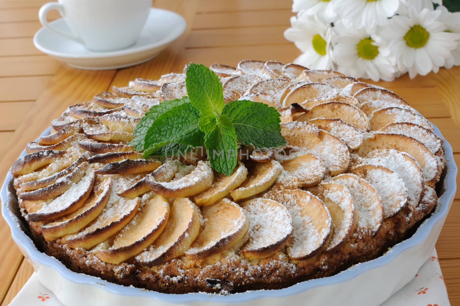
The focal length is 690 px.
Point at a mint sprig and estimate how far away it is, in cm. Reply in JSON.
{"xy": [207, 123], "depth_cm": 39.6}
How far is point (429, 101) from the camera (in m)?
0.58
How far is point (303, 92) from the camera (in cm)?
45.2
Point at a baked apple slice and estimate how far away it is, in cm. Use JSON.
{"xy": [405, 147], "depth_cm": 41.6}
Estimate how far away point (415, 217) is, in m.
0.39
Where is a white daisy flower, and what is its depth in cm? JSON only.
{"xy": [362, 54], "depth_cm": 59.9}
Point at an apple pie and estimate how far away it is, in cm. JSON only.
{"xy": [239, 211], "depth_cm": 37.6}
